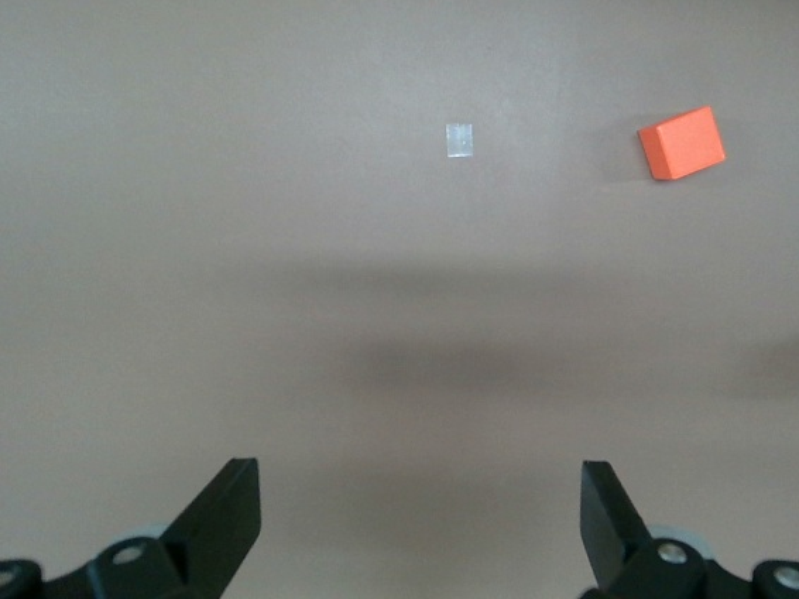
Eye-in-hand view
Side offset from my fingertips to the block located at (682, 146)?
right by 20.4 centimetres

How big a vertical shift, in the gripper's own frame, aims the gripper at the block located at (682, 146)?
up by 13.8 centimetres

find the forward offset of the block located at (682, 146) from the fingertips along the tool axis
31.7 centimetres

